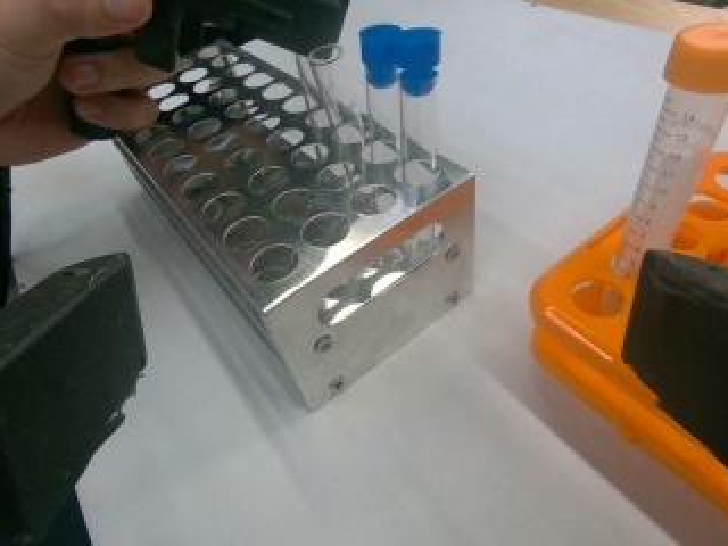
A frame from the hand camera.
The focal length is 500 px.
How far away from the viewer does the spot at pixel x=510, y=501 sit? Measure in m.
around 0.183 m
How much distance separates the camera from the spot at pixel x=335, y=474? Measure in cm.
around 19.9 cm
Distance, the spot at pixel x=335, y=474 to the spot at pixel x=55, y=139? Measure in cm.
around 21.8 cm
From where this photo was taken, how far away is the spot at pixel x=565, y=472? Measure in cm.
around 18.7 cm
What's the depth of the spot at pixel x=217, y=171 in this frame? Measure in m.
around 0.229 m
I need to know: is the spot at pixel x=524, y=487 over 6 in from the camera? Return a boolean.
true
